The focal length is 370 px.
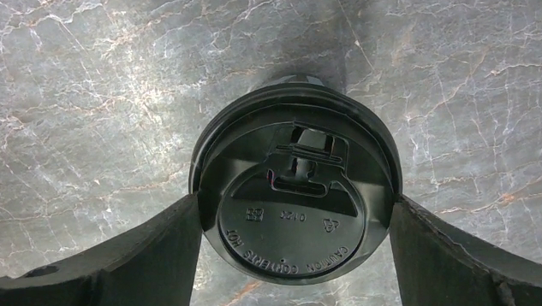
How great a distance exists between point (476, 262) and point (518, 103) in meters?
0.201

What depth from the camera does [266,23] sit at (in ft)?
0.701

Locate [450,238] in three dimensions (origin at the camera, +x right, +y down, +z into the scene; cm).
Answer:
(4.6, 2.2, 9.2)

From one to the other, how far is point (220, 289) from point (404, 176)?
0.571 feet

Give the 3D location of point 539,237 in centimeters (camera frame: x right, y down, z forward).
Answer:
(21.5, 6.7, 27.6)

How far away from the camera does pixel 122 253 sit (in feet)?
0.291

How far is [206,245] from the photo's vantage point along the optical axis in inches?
11.30

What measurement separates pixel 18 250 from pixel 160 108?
16.8 centimetres

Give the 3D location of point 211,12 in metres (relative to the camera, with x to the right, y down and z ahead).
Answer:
(-0.033, -0.079, 0.212)

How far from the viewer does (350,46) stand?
217 mm

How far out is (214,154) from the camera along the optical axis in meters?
0.138

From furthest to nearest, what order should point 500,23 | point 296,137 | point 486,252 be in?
point 500,23, point 296,137, point 486,252

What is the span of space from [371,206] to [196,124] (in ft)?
0.456

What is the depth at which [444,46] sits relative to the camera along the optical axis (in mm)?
215

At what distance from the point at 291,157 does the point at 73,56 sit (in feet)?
0.537

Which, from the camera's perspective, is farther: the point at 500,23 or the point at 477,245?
the point at 500,23

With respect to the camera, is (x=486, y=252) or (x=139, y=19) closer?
(x=486, y=252)

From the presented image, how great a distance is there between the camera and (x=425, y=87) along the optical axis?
0.227 meters

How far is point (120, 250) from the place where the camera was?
0.092 m

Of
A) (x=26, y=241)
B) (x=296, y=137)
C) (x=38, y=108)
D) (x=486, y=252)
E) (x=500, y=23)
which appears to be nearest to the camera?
(x=486, y=252)

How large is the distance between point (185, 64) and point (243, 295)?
193mm

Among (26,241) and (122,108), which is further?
(26,241)

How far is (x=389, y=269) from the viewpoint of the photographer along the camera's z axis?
29.4 centimetres
